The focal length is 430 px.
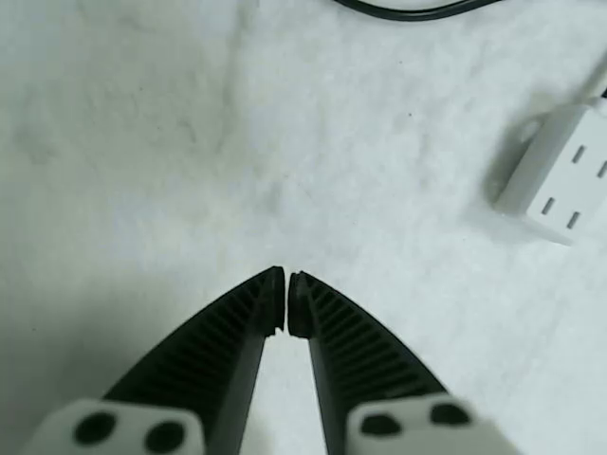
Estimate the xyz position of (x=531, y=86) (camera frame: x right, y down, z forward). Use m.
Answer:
(0.090, -0.058, 0.177)

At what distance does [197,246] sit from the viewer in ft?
0.59

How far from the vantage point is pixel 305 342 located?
0.19 meters

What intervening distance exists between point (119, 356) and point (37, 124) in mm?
101

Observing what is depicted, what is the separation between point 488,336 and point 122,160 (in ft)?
0.57

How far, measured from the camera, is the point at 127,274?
17.9 cm

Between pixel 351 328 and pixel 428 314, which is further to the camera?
pixel 428 314

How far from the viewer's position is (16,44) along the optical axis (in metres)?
0.17

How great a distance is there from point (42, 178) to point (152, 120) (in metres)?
0.05

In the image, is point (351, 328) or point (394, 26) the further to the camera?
point (394, 26)

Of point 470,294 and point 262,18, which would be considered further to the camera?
point 470,294

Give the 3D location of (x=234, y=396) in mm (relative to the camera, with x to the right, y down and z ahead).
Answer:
(-16, 35, 88)

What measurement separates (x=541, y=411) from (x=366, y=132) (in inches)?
5.97

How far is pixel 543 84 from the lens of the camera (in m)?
0.18

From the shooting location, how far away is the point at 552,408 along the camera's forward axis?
0.651 feet

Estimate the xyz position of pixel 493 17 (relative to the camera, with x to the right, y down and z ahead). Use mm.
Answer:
(73, -85, 172)

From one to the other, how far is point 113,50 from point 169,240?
77 millimetres

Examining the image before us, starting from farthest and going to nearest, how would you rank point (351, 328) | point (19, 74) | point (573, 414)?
1. point (573, 414)
2. point (19, 74)
3. point (351, 328)

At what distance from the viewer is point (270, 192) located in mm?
178

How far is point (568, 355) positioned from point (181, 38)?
0.21 m

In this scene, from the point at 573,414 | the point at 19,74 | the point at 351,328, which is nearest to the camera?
the point at 351,328

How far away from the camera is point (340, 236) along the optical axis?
18.2cm

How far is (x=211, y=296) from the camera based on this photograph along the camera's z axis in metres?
0.18
